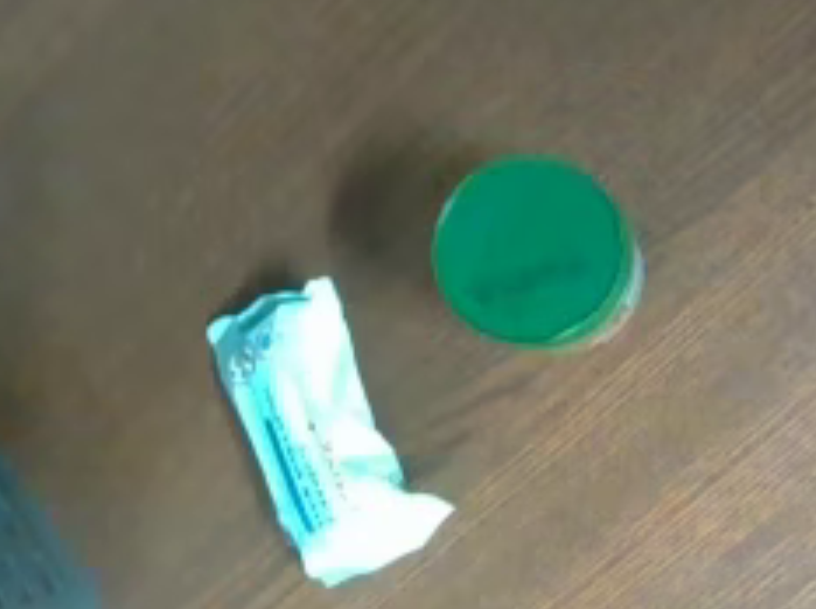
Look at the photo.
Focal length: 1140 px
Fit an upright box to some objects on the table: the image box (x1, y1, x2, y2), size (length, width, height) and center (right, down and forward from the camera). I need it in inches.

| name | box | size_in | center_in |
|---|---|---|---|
| white blue packet | [207, 280, 452, 588] | [4.8, 2.5, 1.7] | [-1.3, 1.9, 18.7] |

